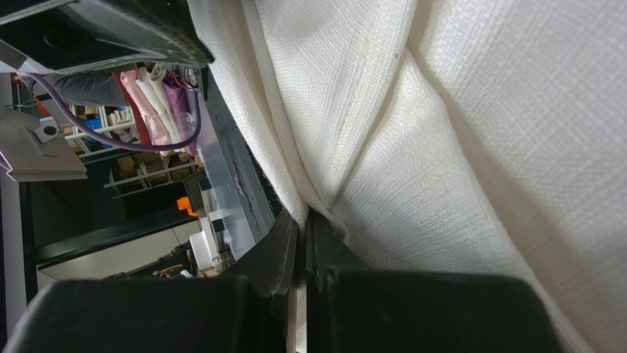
Tell me if the point at (82, 210) is farther away than the point at (285, 8). True or false?
true
Tell me if the point at (353, 108) is farther away than the point at (513, 180). True or false?
true
Tell me if the point at (136, 227) is farther away than the point at (70, 31). True or false?
true
Can you estimate how far the point at (285, 8) is from the point at (136, 227), in mm? No need to be exact.
4400 mm
Camera distance of the point at (221, 223), in mm? No need to be exact.
797 mm
Could you tell me how far apart the point at (221, 223) and the point at (70, 31) really are, in mm? No need to be exact.
714 mm
Tell me how far it is between the point at (82, 210) and the point at (513, 180). (Unit: mm) No need to be exact.
5366 mm
